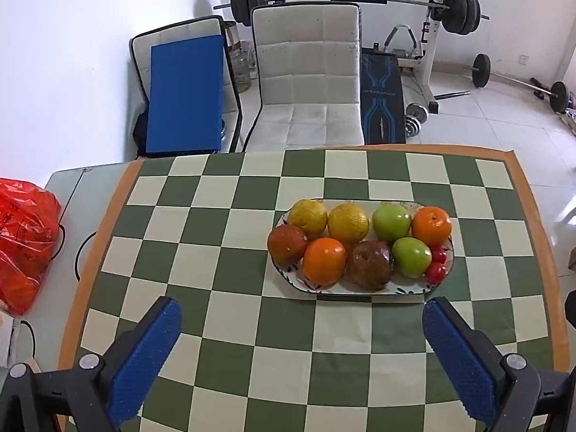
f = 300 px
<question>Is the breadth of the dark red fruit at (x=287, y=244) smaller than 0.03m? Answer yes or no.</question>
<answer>No</answer>
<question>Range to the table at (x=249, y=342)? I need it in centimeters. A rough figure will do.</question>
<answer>38cm</answer>
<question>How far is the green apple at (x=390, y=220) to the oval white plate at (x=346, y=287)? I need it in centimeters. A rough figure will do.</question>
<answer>11cm</answer>
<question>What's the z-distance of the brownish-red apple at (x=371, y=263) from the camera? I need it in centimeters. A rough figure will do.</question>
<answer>36cm</answer>
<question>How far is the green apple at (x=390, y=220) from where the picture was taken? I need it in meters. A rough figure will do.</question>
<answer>0.41m</answer>
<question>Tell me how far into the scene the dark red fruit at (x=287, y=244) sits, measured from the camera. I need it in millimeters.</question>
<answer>385mm</answer>
